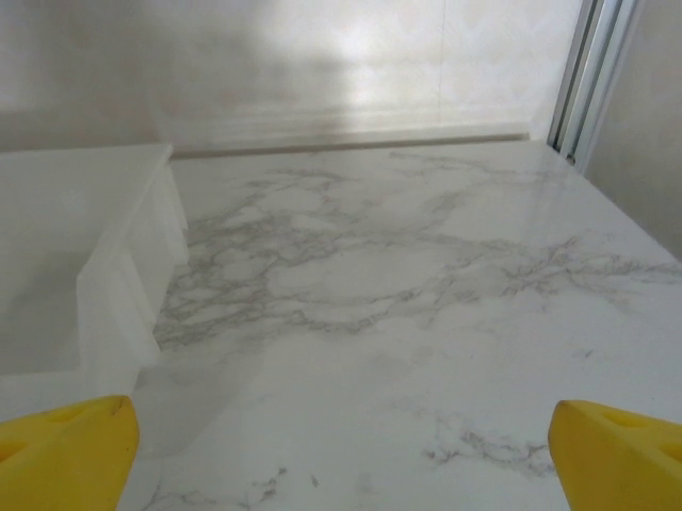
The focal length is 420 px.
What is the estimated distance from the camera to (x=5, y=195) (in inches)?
10.54

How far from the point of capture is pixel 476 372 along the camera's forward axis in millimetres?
224

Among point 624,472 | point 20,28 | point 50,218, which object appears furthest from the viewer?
point 20,28

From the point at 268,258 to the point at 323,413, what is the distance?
13.5cm

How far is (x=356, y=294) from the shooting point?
0.902 feet

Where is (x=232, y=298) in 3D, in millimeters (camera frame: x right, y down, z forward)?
(-71, 26, 275)

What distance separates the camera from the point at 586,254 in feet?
0.99

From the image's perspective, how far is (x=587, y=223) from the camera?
0.33 metres

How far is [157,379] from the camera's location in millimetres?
226

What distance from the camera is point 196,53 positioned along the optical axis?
417mm

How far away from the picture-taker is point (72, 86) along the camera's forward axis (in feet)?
1.40

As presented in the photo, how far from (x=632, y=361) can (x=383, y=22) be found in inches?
14.35

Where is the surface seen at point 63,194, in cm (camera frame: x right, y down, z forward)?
(-18.7, -4.4, 28.0)

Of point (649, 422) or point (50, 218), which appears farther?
point (50, 218)

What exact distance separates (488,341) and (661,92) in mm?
305

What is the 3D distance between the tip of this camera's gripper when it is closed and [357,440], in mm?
114

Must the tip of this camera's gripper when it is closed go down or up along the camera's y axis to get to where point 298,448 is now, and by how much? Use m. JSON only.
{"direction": "down", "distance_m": 0.052}

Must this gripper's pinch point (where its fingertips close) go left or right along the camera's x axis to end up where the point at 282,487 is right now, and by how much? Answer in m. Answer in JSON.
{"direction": "left", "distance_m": 0.026}

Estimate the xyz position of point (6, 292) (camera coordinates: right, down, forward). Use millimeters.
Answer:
(-217, 22, 270)

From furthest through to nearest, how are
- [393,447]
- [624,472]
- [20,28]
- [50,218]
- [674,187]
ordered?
1. [20,28]
2. [674,187]
3. [50,218]
4. [393,447]
5. [624,472]

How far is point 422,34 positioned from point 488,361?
34.3cm

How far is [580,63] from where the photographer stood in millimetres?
435

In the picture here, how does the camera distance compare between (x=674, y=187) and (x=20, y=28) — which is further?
(x=20, y=28)

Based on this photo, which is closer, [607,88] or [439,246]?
[439,246]

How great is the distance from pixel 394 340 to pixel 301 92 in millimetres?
314

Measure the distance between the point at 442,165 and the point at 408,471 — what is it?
0.31 metres

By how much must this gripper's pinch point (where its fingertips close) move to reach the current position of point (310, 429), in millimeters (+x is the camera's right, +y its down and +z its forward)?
(-15, 46, 107)
